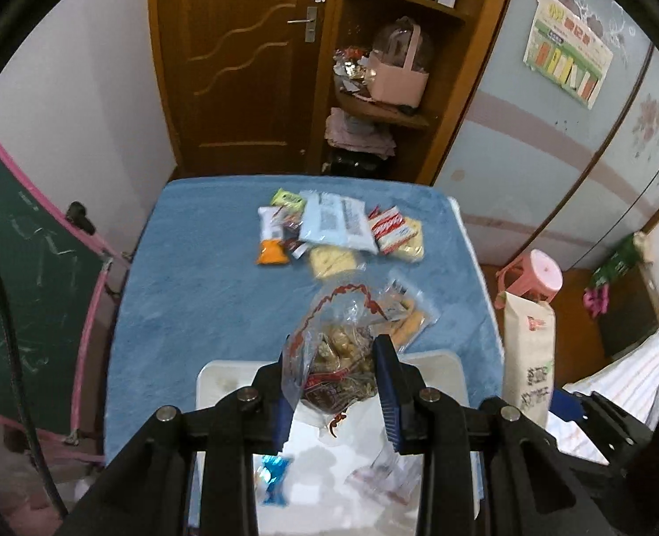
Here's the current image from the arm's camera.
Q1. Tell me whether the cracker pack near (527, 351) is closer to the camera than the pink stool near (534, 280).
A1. yes

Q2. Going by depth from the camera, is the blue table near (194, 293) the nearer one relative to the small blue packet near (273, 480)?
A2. no

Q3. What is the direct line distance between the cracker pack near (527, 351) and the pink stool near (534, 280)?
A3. 125.6 centimetres

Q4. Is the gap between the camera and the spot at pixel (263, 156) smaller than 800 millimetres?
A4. no

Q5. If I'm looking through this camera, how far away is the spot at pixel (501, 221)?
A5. 109.3 centimetres

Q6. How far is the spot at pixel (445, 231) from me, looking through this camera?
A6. 54.7 centimetres

